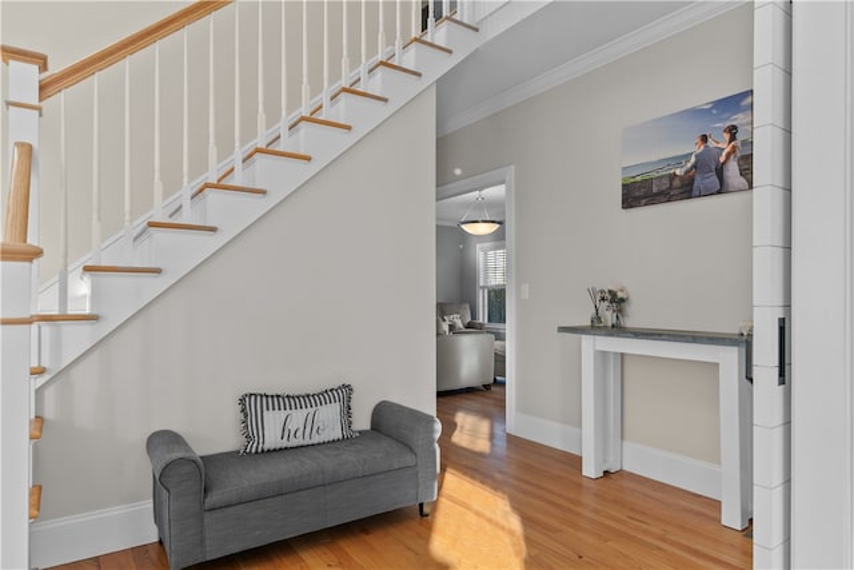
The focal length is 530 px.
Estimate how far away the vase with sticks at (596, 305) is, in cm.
354.3
